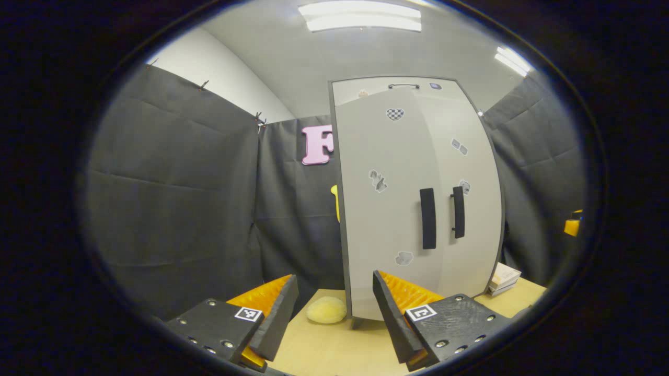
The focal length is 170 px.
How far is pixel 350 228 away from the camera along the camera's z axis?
1.383 feet

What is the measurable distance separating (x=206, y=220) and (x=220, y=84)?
4.952 ft

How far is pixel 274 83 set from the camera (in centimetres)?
193.2

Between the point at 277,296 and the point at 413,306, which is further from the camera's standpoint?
the point at 277,296

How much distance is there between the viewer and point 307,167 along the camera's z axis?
1048 mm

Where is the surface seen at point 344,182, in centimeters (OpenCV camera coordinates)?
(2.7, -2.6, 44.2)

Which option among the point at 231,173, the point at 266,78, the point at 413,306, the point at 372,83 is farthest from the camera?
the point at 266,78

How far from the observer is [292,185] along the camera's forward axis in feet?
3.327

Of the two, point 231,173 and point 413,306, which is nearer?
point 413,306

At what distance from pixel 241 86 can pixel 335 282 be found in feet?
7.812

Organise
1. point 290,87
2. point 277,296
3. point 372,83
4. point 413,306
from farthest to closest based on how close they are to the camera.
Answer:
1. point 290,87
2. point 372,83
3. point 277,296
4. point 413,306

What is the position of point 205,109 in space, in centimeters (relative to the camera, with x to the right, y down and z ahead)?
(-76.3, -54.9, 65.6)

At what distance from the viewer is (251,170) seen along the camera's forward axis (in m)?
1.015

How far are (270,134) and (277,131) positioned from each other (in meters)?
0.053

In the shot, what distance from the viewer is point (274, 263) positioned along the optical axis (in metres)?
0.899

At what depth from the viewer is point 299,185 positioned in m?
1.012

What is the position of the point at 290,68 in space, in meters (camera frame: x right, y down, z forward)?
(-0.592, -1.922, 1.642)

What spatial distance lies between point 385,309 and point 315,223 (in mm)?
878

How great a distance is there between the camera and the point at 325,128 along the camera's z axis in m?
1.120

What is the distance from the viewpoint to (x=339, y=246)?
2.971 ft

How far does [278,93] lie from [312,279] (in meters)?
2.883

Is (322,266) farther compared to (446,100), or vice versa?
(322,266)

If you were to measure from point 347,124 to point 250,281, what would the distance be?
104.4 centimetres
